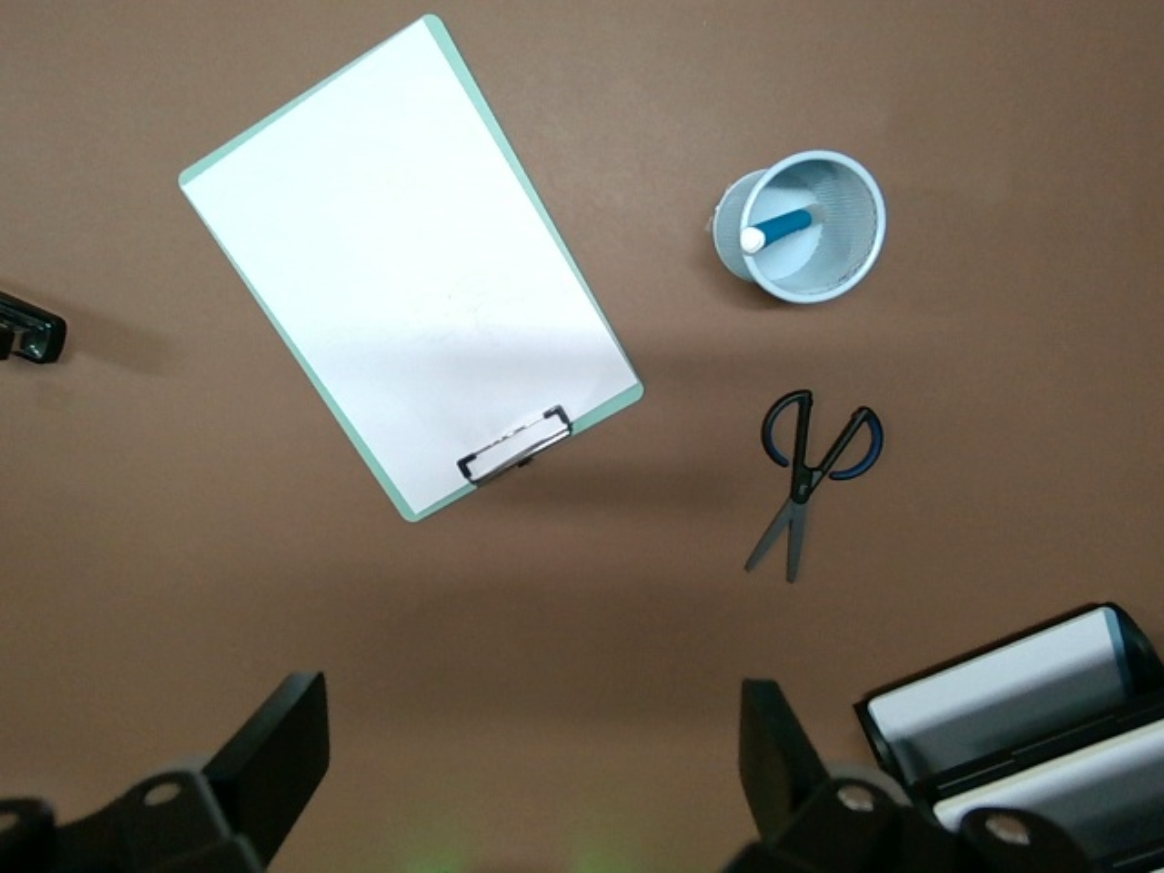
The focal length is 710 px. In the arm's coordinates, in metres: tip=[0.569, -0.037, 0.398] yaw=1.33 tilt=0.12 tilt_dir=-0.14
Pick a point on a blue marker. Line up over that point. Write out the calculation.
Blue marker: at (761, 235)
Where the gripper would land: (561, 395)
Error right in the image ≈ 0.120 m
Error up in the image ≈ 0.115 m
Image right, in the arm's axes = (cos(yaw), sin(yaw)) = (cos(1.33), sin(1.33)) = (0.238, 0.971)
Image up, in the arm's axes = (-sin(yaw), cos(yaw)) = (-0.971, 0.238)
Move = error right · image right + error up · image up = 0.120 · (0.238, 0.971) + 0.115 · (-0.971, 0.238) = (-0.083, 0.144) m
Goal = tip + move = (0.569, -0.037) + (-0.083, 0.144) = (0.486, 0.107) m
Length of the move = √((-0.083)² + 0.144²) = 0.166 m
Lined up to begin with (within 0.02 m)? 0.166 ≥ 0.02, so no
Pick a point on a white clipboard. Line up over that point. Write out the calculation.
White clipboard: at (377, 213)
Where the gripper would land: (561, 395)
Error right in the image ≈ -0.132 m
Error up in the image ≈ 0.136 m
Image right, in the arm's axes = (cos(yaw), sin(yaw)) = (cos(1.33), sin(1.33)) = (0.238, 0.971)
Image up, in the arm's axes = (-sin(yaw), cos(yaw)) = (-0.971, 0.238)
Move = error right · image right + error up · image up = -0.132 · (0.238, 0.971) + 0.136 · (-0.971, 0.238) = (-0.163, -0.096) m
Goal = tip + move = (0.569, -0.037) + (-0.163, -0.096) = (0.406, -0.133) m
Length of the move = √((-0.163)² + (-0.096)²) = 0.189 m
Lined up to begin with (within 0.02 m)? 0.189 ≥ 0.02, so no
